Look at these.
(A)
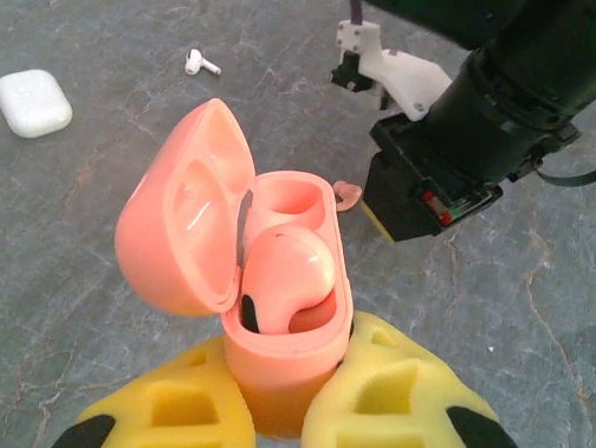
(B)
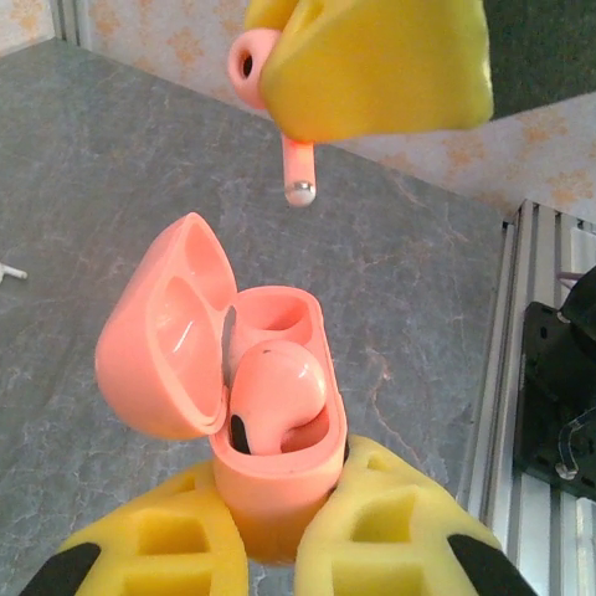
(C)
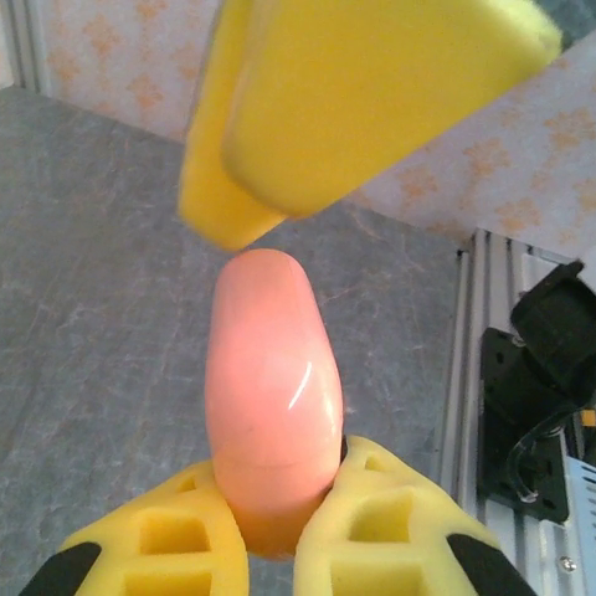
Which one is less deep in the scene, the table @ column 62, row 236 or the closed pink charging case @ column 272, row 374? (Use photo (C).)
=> closed pink charging case
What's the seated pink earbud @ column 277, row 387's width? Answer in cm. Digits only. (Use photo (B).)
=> 1.5
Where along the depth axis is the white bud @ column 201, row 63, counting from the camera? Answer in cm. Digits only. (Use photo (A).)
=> 41.7
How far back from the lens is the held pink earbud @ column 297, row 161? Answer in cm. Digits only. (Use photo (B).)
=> 8.9
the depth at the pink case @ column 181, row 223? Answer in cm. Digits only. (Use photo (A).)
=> 7.7
